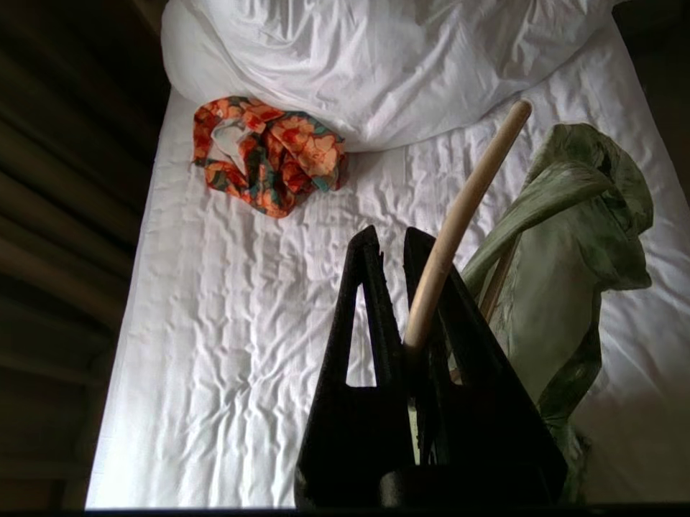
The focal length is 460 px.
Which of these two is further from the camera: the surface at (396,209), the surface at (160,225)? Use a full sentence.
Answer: When the surface at (396,209) and the surface at (160,225) are compared by camera distance, the farther is the surface at (160,225).
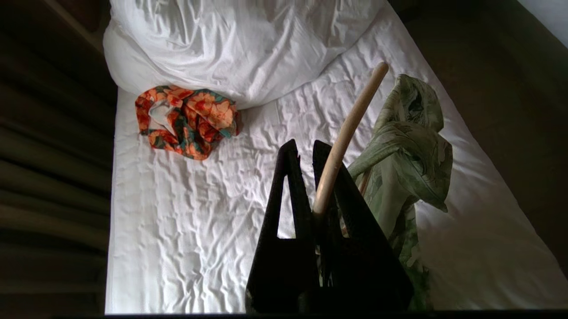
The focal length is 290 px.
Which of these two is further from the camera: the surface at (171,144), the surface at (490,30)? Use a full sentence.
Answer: When the surface at (171,144) and the surface at (490,30) are compared by camera distance, the farther is the surface at (490,30).
